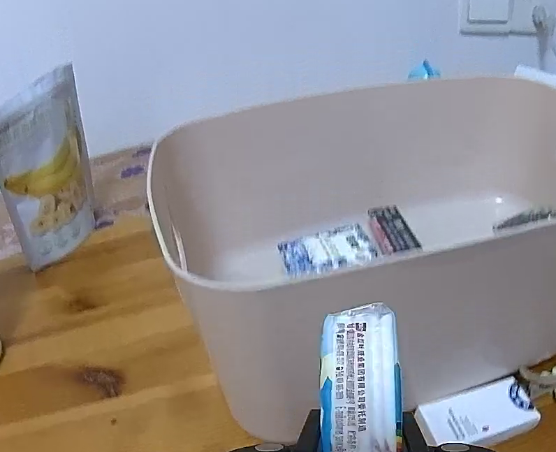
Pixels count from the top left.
[request] So is pixel (421, 168) further from the camera than 20 inches, would you say?
A: Yes B: No
[reply] B: No
[request] Between pixel (543, 161) and pixel (227, 67), which is at greater depth?
A: pixel (227, 67) B: pixel (543, 161)
[reply] A: pixel (227, 67)
[request] depth from camera for pixel (300, 29)
A: 106 inches B: 25 inches C: 12 inches D: 52 inches
[reply] B: 25 inches
[request] Pixel (111, 130) is how far from the camera?
A: 12 inches B: 26 inches
[reply] B: 26 inches
[request] How far back from the lens is pixel (473, 47)?
A: 28 inches B: 16 inches
[reply] A: 28 inches
[request] Camera-to-pixel (536, 49) range?
A: 29 inches B: 18 inches C: 46 inches
[reply] A: 29 inches
[request] what's the real distance pixel (473, 47) to pixel (421, 168)
A: 49 inches B: 9 inches C: 28 inches D: 16 inches
[reply] D: 16 inches
